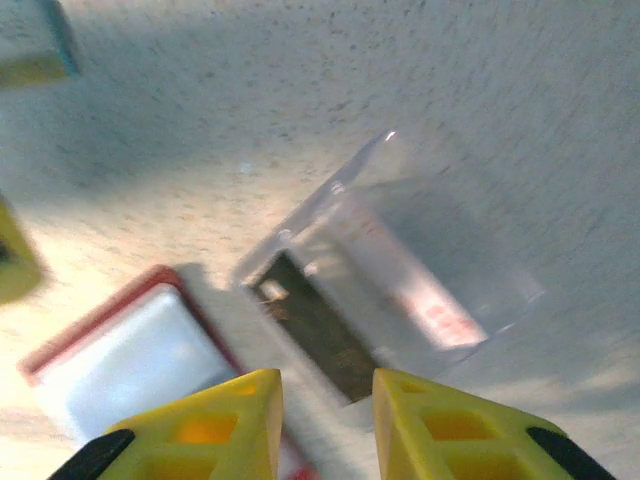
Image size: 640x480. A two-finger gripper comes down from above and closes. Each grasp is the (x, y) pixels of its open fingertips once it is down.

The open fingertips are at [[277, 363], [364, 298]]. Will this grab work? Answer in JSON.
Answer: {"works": true}

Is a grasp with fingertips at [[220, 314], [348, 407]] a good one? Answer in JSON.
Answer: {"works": false, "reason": "slips"}

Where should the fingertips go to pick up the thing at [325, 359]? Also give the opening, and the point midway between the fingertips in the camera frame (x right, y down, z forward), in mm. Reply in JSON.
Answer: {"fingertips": [[246, 279], [379, 369]], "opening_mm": 90, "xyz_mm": [-5, 45, 220]}

